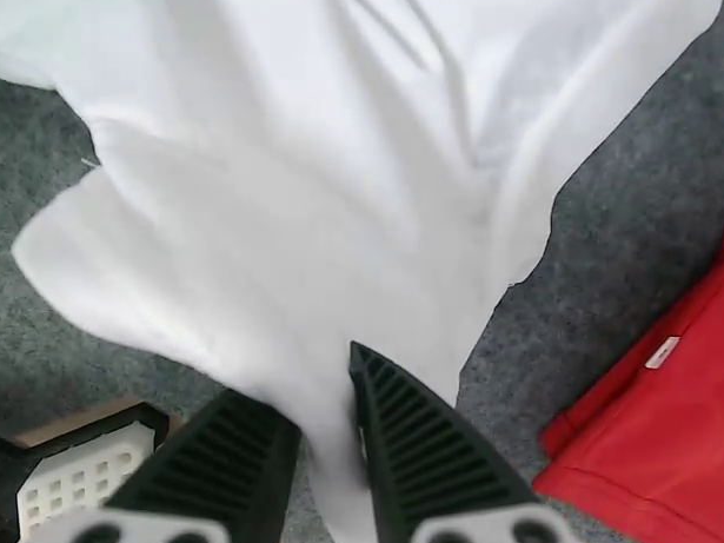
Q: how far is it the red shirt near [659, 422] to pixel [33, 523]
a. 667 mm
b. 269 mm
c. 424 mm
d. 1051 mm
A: b.
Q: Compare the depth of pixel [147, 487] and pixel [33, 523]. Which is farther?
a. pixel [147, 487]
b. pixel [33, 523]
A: b.
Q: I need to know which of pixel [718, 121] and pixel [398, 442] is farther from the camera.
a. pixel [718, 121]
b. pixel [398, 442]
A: a.
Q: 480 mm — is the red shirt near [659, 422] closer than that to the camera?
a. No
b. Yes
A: b.
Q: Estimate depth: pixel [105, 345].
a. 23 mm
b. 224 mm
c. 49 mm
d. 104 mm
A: b.
